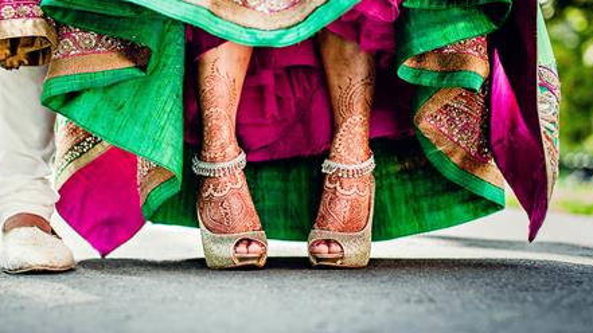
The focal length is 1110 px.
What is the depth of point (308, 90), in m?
1.712
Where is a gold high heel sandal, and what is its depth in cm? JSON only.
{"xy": [227, 241], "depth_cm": 155.1}
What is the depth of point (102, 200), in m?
1.774
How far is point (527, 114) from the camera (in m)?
1.637
